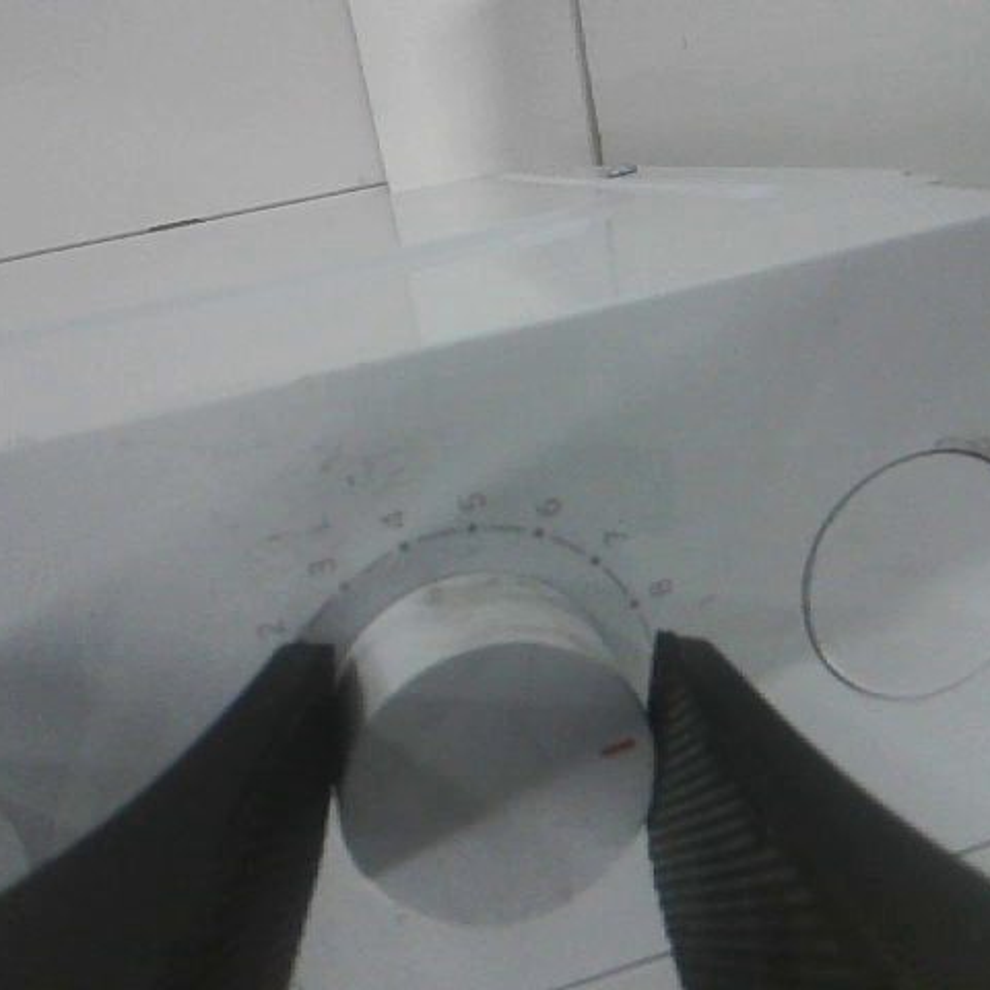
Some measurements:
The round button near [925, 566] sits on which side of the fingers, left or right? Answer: right
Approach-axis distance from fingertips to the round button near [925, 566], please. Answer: about 2.7 cm
